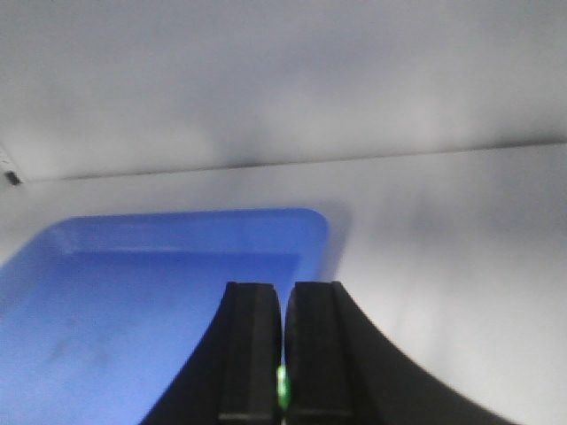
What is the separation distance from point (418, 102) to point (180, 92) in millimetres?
268

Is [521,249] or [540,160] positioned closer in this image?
[521,249]

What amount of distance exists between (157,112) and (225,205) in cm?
17.0

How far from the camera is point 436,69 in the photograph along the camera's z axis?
0.391 metres

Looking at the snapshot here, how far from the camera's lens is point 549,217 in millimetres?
314

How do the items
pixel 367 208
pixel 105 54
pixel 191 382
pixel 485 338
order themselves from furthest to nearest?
pixel 105 54 > pixel 367 208 > pixel 485 338 > pixel 191 382

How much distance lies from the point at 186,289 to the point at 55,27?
0.374 meters

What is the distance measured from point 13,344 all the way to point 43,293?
61mm

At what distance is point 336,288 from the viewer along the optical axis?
0.367 ft

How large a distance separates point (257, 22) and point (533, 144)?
281 millimetres

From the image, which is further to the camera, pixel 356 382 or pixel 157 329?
pixel 157 329

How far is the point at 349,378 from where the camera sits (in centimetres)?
8.1

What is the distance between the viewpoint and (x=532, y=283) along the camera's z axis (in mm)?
271

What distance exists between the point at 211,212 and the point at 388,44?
8.59 inches

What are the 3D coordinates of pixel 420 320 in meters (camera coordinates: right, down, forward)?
(0.085, 0.076, 0.272)

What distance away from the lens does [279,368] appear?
0.277ft

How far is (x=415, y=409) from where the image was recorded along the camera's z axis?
65 millimetres

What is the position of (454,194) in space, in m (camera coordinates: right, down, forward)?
(0.143, -0.003, 0.366)

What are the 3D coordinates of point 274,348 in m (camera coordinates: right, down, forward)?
(-0.002, 0.030, 0.089)

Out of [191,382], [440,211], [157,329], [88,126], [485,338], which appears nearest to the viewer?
[191,382]

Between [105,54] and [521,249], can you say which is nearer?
[521,249]

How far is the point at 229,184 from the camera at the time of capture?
1.644 feet

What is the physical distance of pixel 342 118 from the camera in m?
0.453
